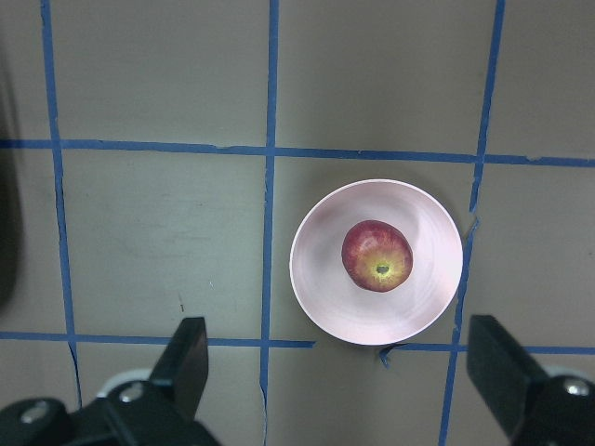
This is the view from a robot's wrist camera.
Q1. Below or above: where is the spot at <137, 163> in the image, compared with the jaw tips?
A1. above

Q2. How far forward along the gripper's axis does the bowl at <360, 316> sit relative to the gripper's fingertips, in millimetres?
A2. 340 mm

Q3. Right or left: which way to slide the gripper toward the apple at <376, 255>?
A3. right

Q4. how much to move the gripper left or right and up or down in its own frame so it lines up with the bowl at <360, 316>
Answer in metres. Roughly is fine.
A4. 0.05 m right, 0.15 m down

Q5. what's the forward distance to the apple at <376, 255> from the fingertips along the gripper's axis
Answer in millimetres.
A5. 273 mm

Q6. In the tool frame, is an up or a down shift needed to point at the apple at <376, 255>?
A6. down

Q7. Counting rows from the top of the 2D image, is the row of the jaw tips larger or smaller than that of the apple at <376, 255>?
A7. larger

